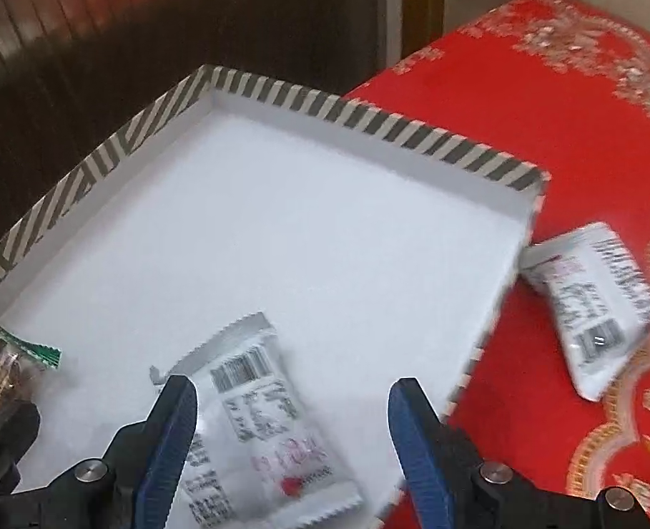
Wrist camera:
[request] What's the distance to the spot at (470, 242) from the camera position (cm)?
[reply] 21.2 cm
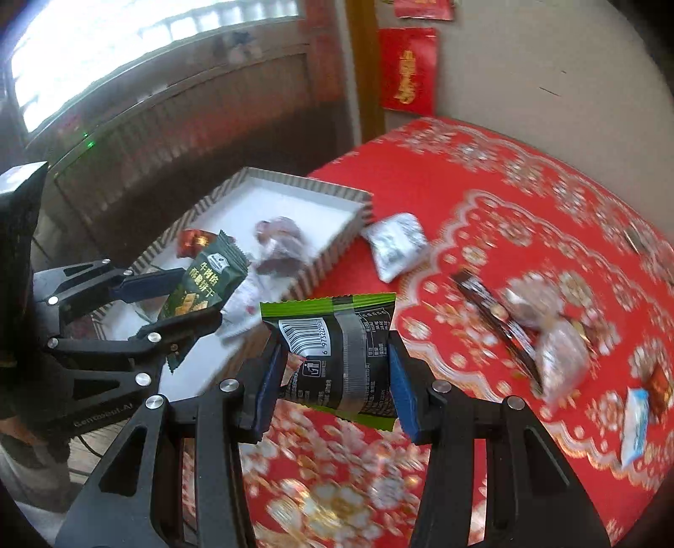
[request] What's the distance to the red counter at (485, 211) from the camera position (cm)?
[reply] 29.4 cm
